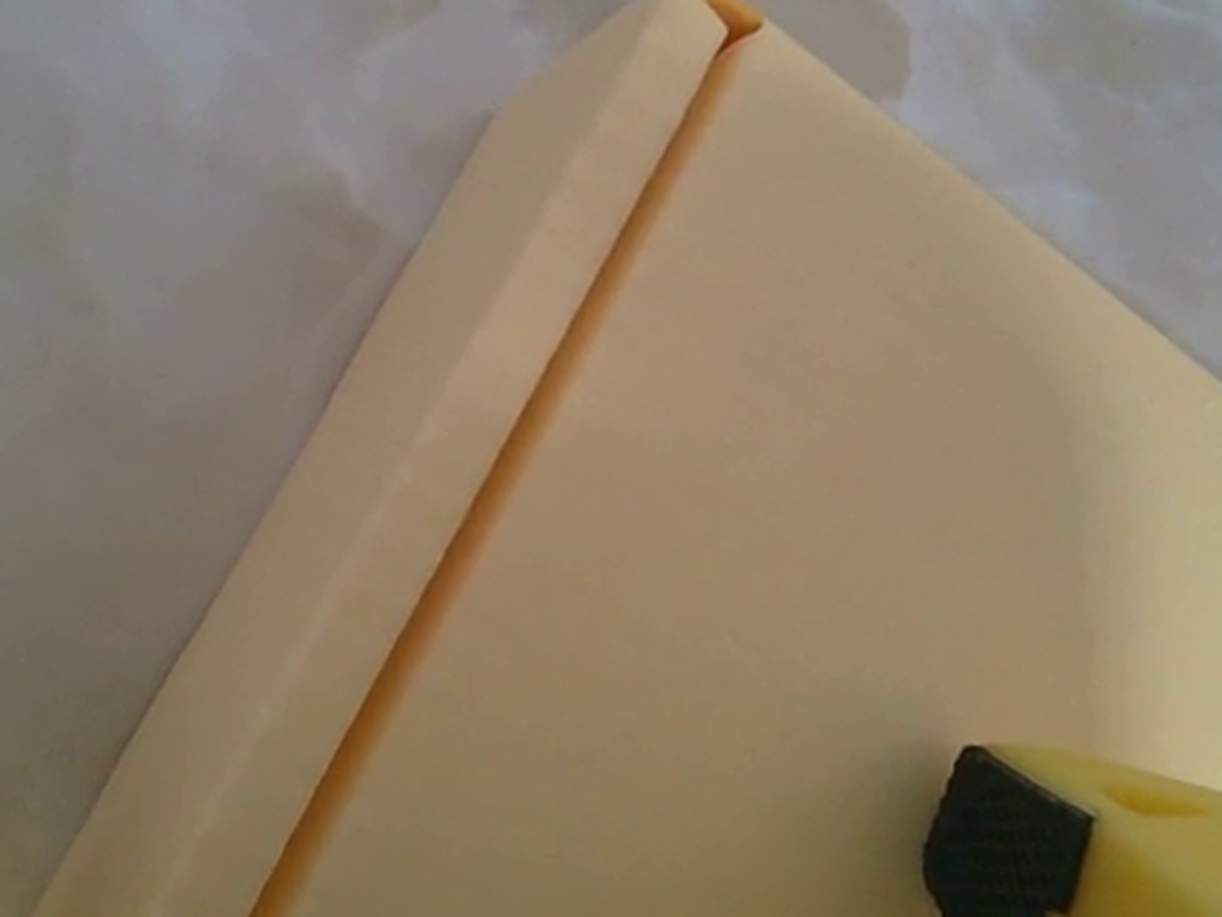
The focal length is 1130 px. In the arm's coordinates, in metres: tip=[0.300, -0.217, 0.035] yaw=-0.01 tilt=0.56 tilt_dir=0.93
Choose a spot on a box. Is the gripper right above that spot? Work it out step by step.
Box: at (837, 547)
Spot straight below the gripper: (456, 793)
Gap right in the image ≈ 0.028 m
Gap up in the image ≈ 0.021 m
Image right, in the arm's axes = (cos(yaw), sin(yaw)) = (cos(-0.01), sin(-0.01)) = (1.000, -0.010)
Image up, in the arm's axes = (-sin(yaw), cos(yaw)) = (0.010, 1.000)
Move = gap right × image right + gap up × image up = 0.028 × (1.000, -0.010) + 0.021 × (0.010, 1.000) = (0.028, 0.021) m
Target = tip + move = (0.300, -0.217) + (0.028, 0.021) = (0.328, -0.196) m
Distance to move = √(0.028² + 0.021²) = 0.035 m
Lined up (within 0.02 m)? 0.035 ≥ 0.02, so no
